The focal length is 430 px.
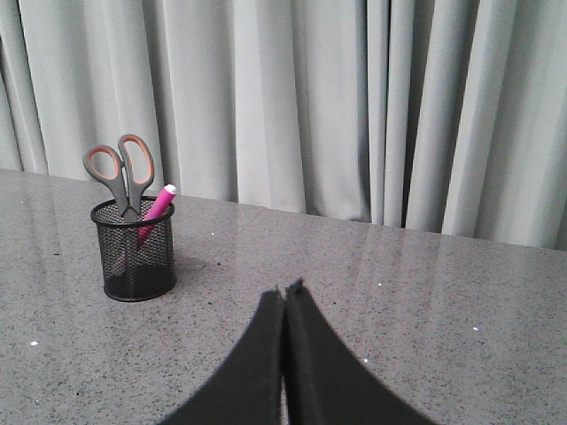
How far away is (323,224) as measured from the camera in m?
0.717

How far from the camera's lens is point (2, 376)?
38.1 cm

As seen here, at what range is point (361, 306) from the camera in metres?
0.498

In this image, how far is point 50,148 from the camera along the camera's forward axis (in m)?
0.900

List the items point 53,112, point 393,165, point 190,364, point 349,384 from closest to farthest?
point 349,384, point 190,364, point 393,165, point 53,112

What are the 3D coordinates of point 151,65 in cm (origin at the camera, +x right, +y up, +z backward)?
(-23.7, 24.1, -76.6)

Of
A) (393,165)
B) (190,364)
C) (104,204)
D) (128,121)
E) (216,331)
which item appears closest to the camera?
(190,364)

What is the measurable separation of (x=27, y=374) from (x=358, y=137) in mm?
529

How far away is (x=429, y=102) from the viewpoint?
2.138 feet

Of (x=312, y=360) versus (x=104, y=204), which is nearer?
(x=312, y=360)

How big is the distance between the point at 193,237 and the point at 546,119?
1.768ft

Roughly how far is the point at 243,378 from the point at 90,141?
905 mm

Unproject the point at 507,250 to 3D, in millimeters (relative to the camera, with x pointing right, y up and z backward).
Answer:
(326, -69, -647)

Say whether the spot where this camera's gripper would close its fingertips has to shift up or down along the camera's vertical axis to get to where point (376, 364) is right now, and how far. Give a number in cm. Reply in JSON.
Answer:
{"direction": "down", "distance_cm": 12.0}

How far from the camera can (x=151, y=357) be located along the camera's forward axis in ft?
1.343

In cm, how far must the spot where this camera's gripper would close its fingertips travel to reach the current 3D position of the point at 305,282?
43.3

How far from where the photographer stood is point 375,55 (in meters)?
0.646

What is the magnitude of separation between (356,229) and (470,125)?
231 millimetres

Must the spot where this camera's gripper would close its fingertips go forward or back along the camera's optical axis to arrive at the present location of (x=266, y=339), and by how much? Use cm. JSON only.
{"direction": "back", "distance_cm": 3.2}

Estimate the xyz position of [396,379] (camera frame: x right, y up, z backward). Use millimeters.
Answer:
(98, -158, -392)

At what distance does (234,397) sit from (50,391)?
37.7cm

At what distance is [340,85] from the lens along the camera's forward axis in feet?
2.229

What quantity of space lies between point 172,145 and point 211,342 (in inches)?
18.53

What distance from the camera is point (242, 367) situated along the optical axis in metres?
0.076

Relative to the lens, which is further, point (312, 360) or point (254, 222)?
point (254, 222)

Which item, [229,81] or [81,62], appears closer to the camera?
[229,81]

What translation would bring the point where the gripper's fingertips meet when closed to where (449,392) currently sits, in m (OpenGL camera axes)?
(0.140, -0.132, -0.261)
